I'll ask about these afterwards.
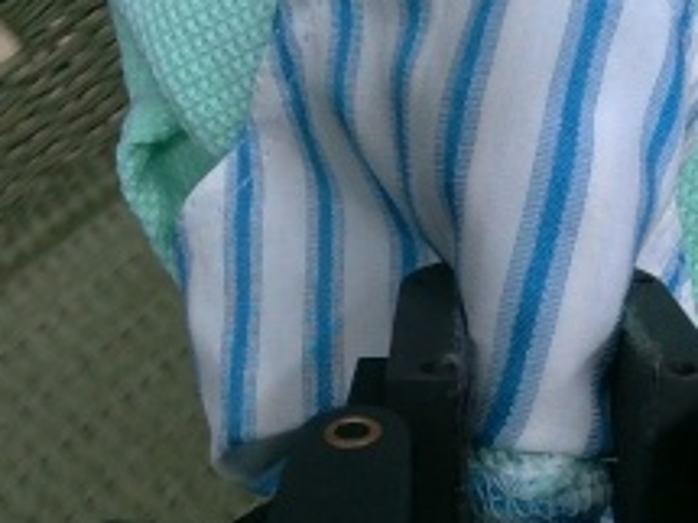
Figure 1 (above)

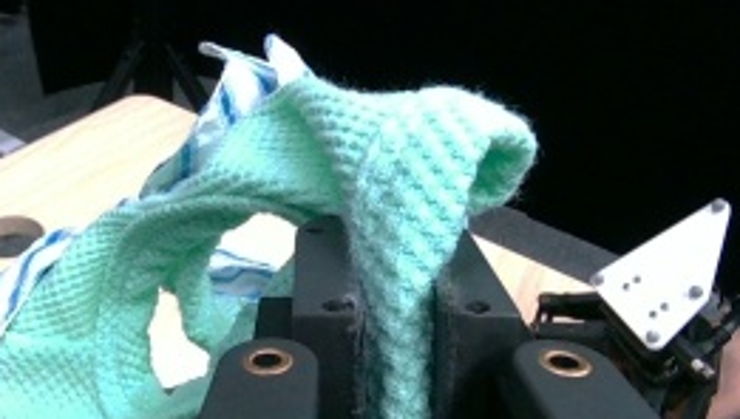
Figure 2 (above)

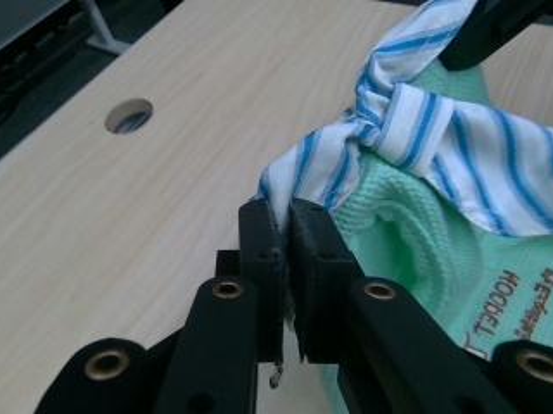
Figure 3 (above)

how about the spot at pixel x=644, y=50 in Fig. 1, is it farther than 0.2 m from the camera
No
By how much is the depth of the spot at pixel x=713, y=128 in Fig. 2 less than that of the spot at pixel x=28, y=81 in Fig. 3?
0.529 m
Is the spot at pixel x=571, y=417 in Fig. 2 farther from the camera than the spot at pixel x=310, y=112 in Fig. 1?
No
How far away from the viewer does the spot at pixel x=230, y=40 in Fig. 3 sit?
0.405 m
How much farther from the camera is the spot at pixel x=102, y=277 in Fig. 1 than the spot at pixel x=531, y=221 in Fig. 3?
0.223 m
